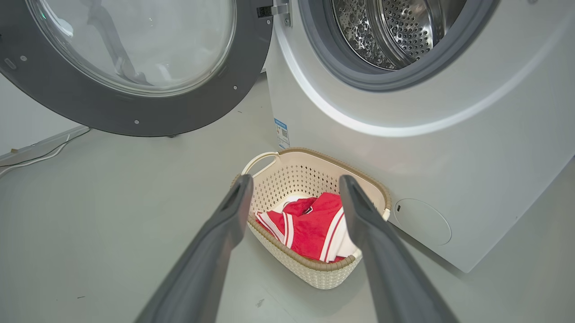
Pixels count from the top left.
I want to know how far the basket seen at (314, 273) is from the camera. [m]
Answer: 0.349 metres.
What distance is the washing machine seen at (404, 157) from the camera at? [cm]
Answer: 37.6 centimetres.
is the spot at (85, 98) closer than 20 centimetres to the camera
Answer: No.
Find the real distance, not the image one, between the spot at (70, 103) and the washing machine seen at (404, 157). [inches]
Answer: 21.2 inches.
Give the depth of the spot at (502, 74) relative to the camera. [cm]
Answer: 23.8 centimetres.
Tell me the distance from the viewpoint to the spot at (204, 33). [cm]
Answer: 37.9 centimetres.
